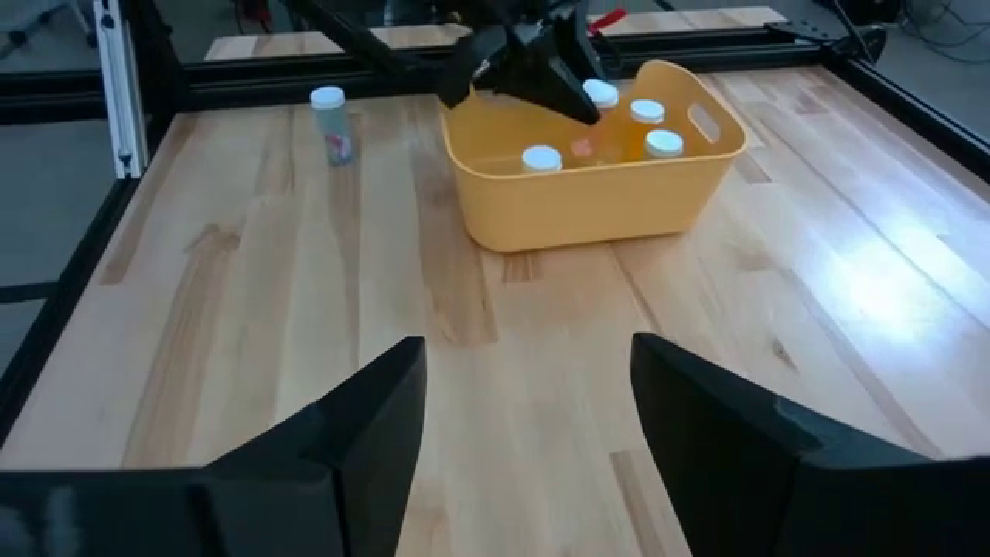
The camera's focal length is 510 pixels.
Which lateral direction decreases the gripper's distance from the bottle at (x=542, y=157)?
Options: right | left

right

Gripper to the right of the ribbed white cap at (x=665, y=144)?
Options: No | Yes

No

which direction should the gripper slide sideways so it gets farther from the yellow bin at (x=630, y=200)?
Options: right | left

left

